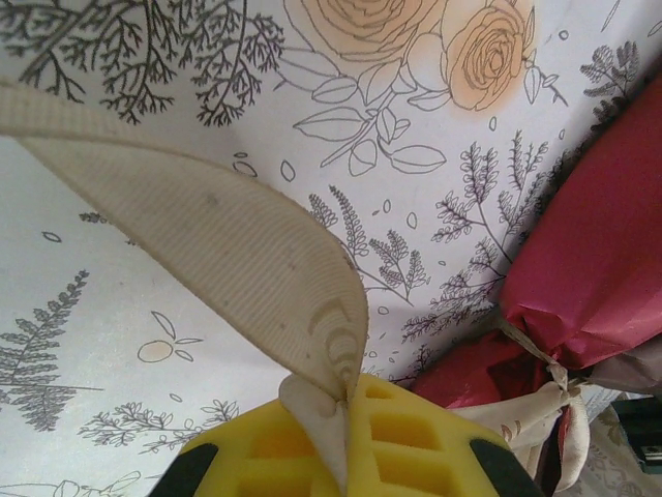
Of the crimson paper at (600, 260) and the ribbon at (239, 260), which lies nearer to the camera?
the ribbon
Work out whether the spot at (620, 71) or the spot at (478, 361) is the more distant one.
the spot at (478, 361)
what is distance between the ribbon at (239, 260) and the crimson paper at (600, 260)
approx. 124 mm
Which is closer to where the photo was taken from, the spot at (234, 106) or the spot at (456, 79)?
the spot at (234, 106)
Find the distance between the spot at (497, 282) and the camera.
approx. 176 mm
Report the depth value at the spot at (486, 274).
approx. 168 mm
